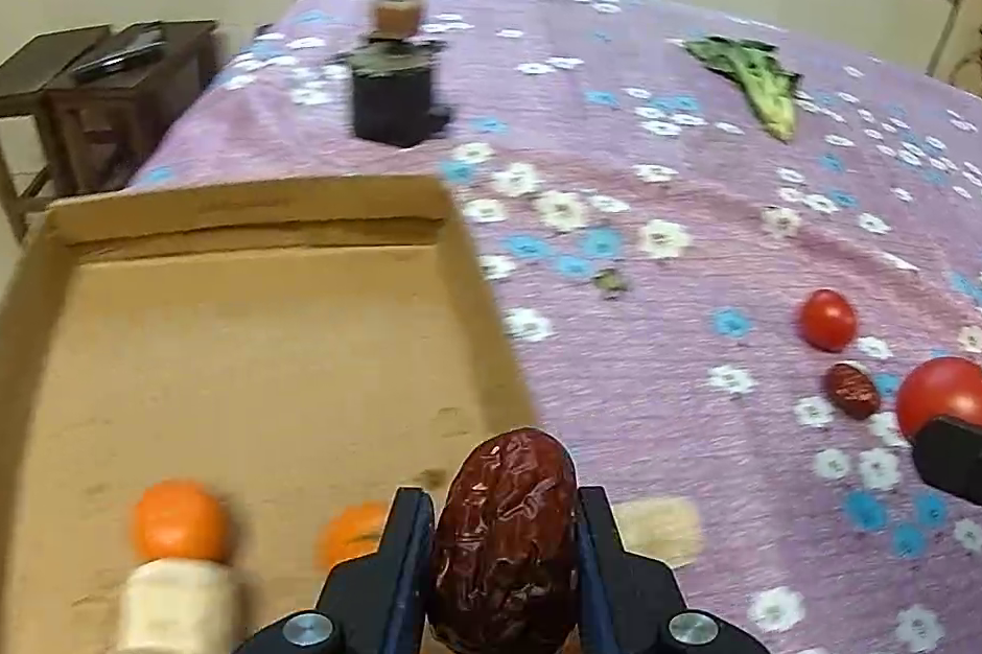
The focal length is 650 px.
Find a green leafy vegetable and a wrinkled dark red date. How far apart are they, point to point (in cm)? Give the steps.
Green leafy vegetable: pixel (755, 95), depth ~ 48.6 cm
Wrinkled dark red date: pixel (505, 560), depth ~ 10.1 cm
Offset in the image plane ~ 32.5 cm
Depth offset = 48.6 - 10.1 = 38.5 cm
Total distance = sqrt(offset in the image plane**2 + depth offset**2) = sqrt(32.5**2 + 38.5**2) = 50.4 cm
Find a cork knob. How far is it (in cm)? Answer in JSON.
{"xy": [396, 16], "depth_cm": 34.8}
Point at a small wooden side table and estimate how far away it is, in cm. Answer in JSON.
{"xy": [44, 65], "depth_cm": 108.0}
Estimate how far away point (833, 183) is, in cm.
43.0
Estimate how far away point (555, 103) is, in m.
0.45
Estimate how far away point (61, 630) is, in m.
0.16
